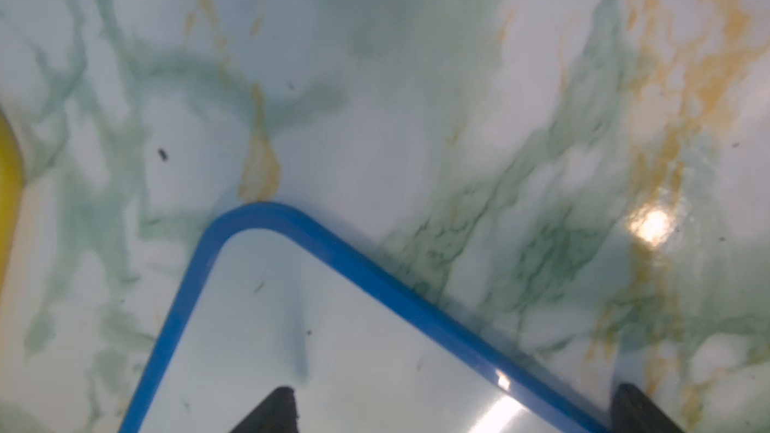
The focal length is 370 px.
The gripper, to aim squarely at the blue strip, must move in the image up.
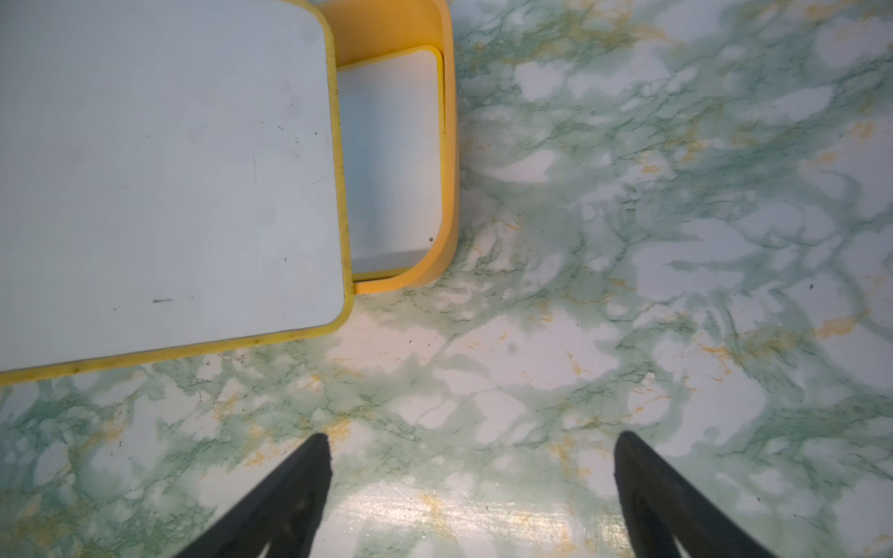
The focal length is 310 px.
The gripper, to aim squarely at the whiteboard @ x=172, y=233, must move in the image up.
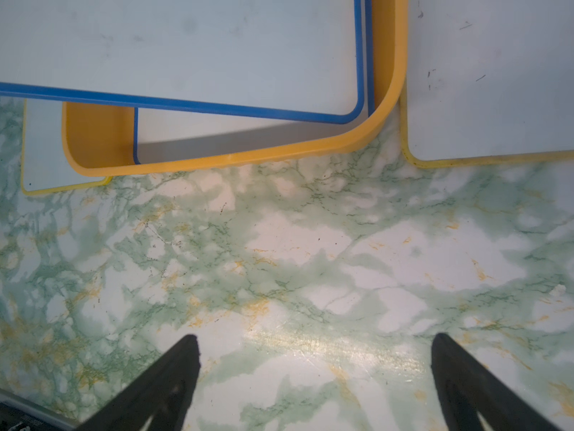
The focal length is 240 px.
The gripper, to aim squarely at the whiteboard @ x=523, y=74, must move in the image up.
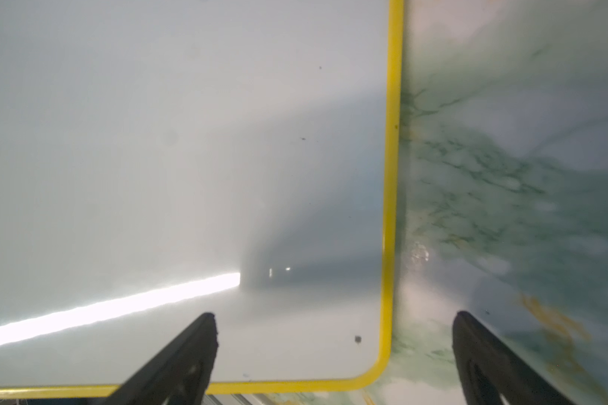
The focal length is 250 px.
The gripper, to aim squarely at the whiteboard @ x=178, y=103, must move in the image up.
